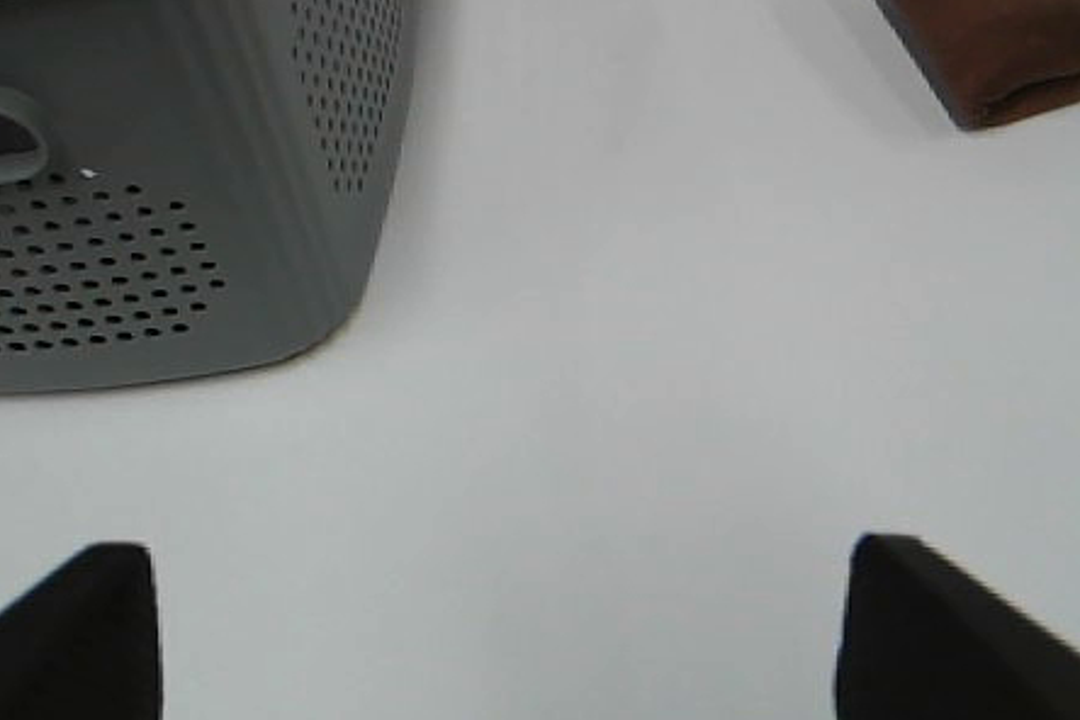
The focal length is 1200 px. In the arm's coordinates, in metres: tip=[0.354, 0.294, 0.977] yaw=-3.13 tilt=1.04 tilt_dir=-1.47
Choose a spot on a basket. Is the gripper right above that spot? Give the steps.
Basket: at (195, 81)
Where the gripper would land: below the picture
Error right in the picture ≈ -0.103 m
Error up in the picture ≈ 0.223 m
Picture right, in the arm's axes = (cos(yaw), sin(yaw)) = (cos(-3.13), sin(-3.13)) = (-1.000, -0.012)
Picture up, in the arm's axes = (-sin(yaw), cos(yaw)) = (0.012, -1.000)
Move = error right × picture right + error up × picture up = -0.103 × (-1.000, -0.012) + 0.223 × (0.012, -1.000) = (0.106, -0.222) m
Goal = tip + move = (0.354, 0.294) + (0.106, -0.222) = (0.460, 0.072) m
Length of the move = √(0.106² + (-0.222)²) = 0.246 m
Lined up (within 0.02 m)? 0.246 ≥ 0.02, so no
